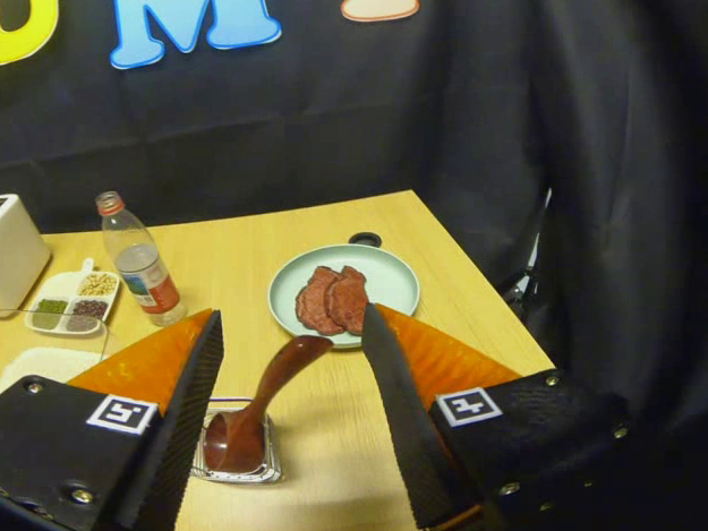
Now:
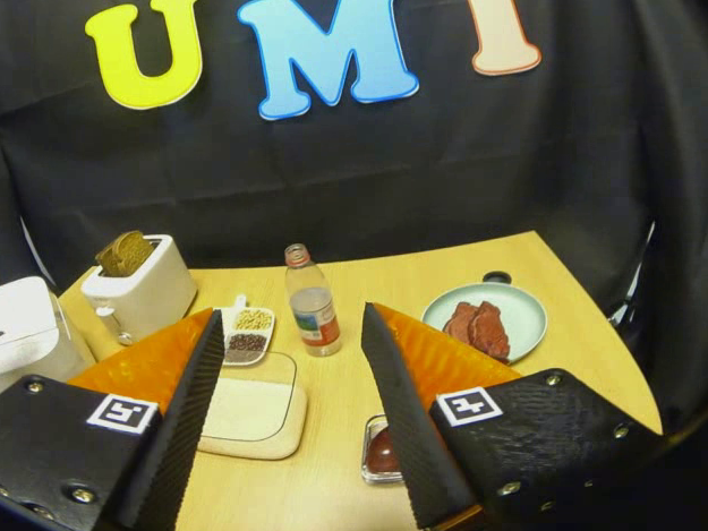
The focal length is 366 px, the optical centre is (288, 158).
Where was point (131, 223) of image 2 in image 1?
out of view
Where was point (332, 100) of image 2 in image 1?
[187, 47]
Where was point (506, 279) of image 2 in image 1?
[376, 241]
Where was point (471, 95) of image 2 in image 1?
[340, 44]
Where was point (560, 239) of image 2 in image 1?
[442, 201]
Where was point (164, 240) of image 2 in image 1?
[9, 199]
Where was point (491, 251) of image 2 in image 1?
[359, 211]
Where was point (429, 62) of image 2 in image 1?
[294, 8]
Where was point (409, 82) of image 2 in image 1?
[270, 28]
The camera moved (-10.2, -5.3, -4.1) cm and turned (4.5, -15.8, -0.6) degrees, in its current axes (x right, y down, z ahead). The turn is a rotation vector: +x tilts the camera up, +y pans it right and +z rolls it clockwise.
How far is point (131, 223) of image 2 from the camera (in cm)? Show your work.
In image 1: out of view, so can't triangulate
Estimated depth ~ 90.7 cm
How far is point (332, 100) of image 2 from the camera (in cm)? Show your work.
In image 1: (187, 47)
Lens distortion: too large to triangulate
Estimated depth ~ 76.0 cm
